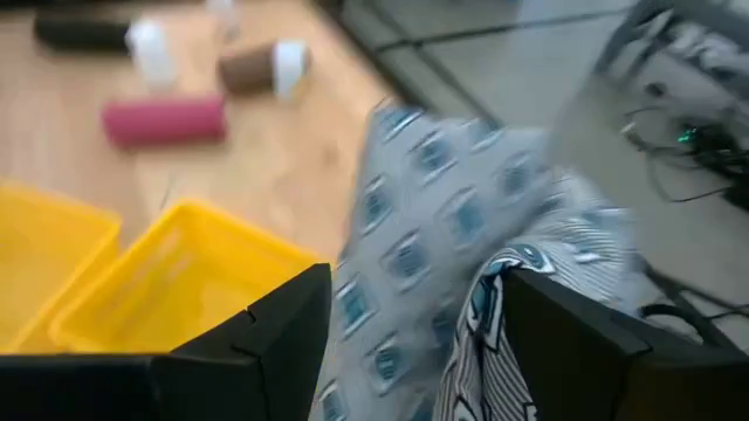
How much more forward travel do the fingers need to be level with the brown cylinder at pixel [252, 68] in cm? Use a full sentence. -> Depth-wise, along the approach, the brown cylinder at pixel [252, 68] lies in front of the fingers by 38.6 cm.
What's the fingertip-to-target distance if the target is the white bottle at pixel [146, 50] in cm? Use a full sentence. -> From the end effector fingertips to the white bottle at pixel [146, 50] it is 44.4 cm.
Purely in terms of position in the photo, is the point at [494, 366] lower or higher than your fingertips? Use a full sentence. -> The point at [494, 366] is lower in the photo.
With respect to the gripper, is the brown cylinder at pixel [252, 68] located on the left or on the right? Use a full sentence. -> With the gripper as reference, the brown cylinder at pixel [252, 68] sits to the left.
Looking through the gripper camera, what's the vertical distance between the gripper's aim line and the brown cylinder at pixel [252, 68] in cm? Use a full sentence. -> In the gripper's frame, the brown cylinder at pixel [252, 68]'s up/down displacement from the approach line is 5.8 cm up.
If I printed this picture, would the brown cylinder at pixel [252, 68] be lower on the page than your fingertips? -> No.
